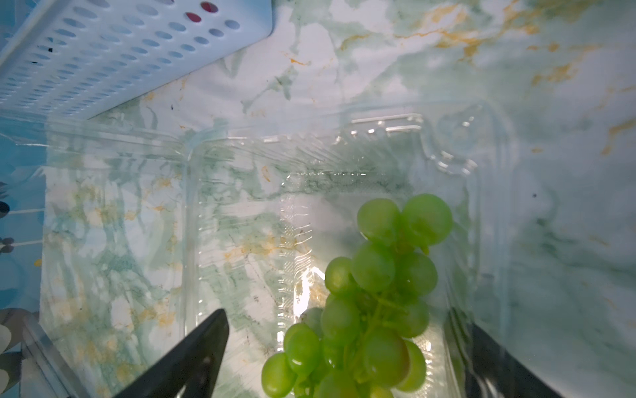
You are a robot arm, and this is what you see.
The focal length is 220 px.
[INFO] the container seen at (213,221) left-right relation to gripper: Left.
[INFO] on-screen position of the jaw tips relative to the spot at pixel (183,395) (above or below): Above.
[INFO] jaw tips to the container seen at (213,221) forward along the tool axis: 0.09 meters.
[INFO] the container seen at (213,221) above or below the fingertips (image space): Above.
